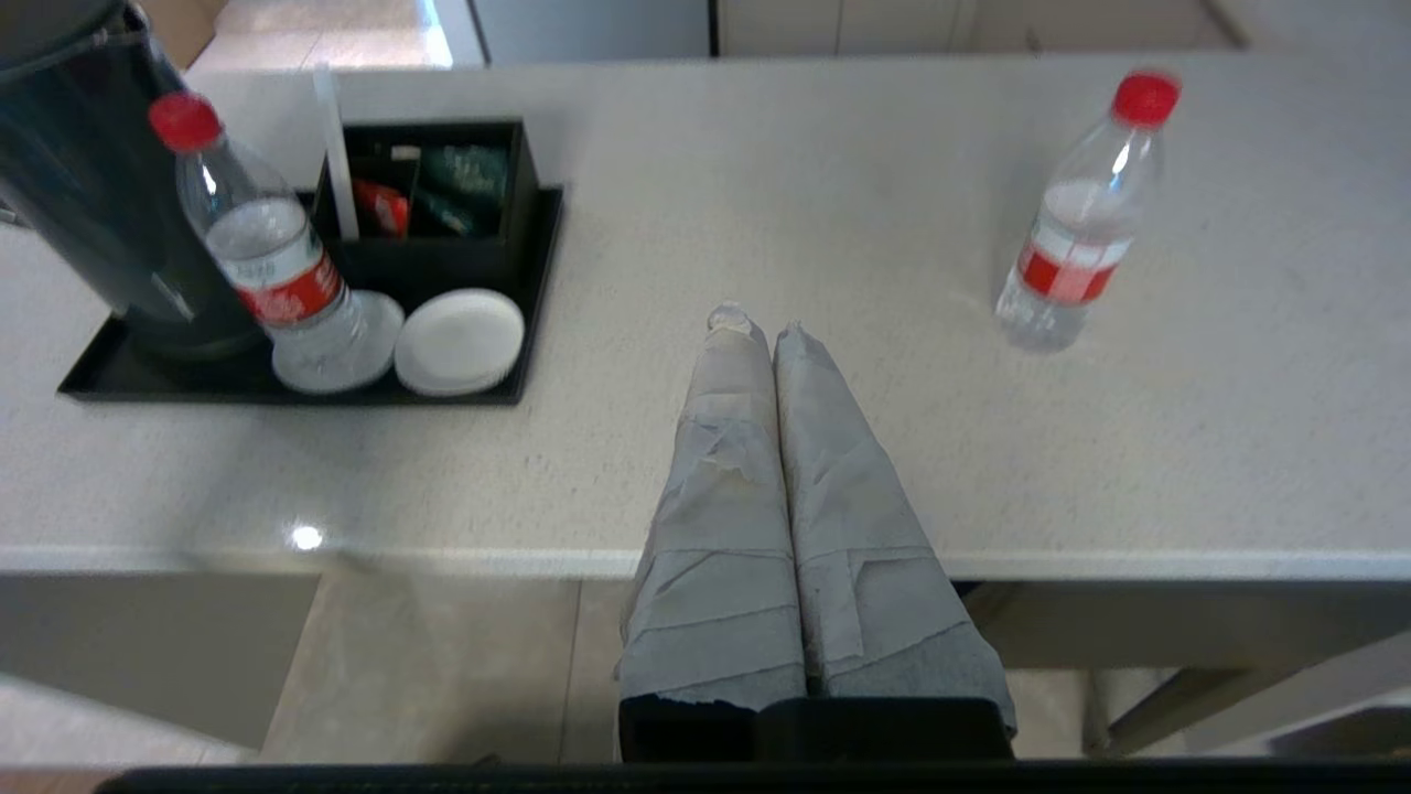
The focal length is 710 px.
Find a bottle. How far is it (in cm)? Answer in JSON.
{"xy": [1099, 189], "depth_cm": 44.4}
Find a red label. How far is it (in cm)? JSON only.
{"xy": [281, 304], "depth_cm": 48.5}
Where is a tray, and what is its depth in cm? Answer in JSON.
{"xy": [115, 376], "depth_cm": 54.5}
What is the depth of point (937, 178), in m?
0.670
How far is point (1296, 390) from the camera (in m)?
0.517
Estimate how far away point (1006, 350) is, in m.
0.556
